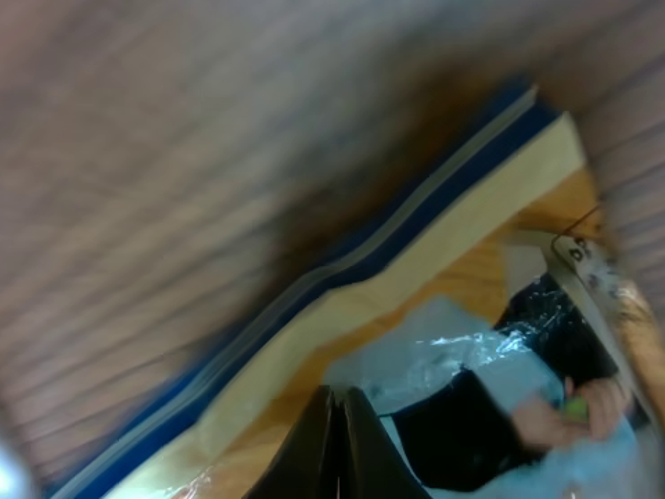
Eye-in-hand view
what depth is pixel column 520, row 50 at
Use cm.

about 8.8 centimetres

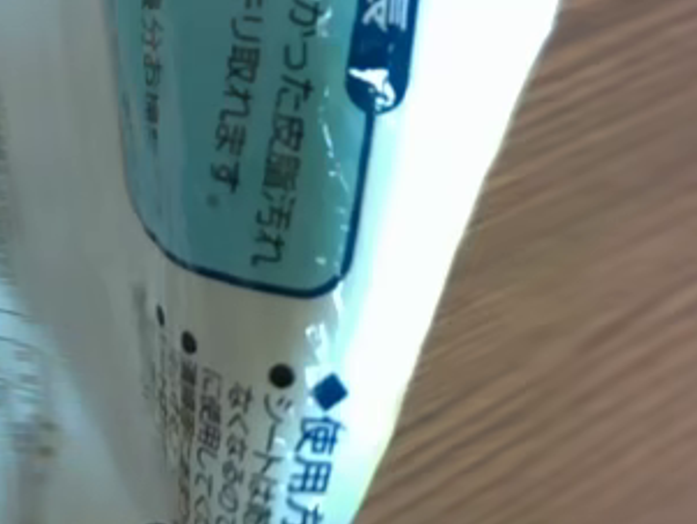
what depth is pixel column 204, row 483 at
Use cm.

about 7.1 centimetres

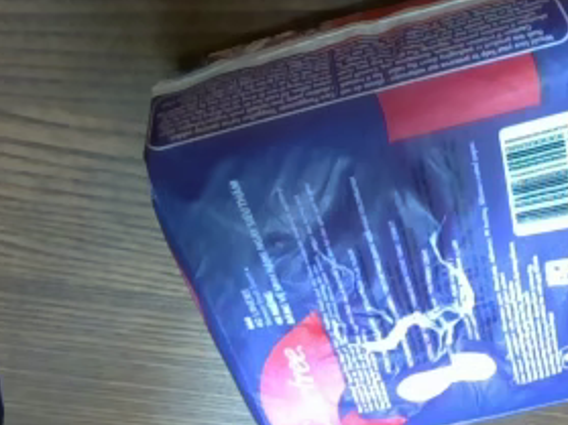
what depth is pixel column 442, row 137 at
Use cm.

about 15.5 centimetres

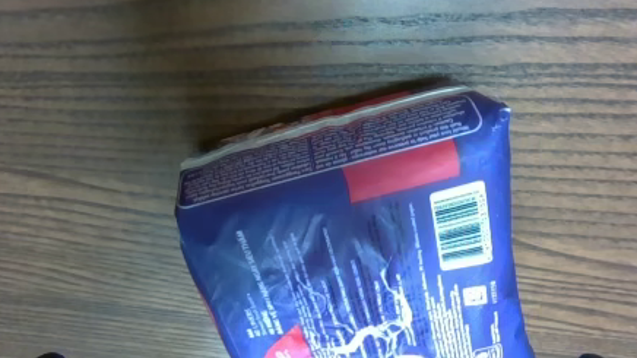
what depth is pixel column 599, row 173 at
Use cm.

about 22.1 centimetres

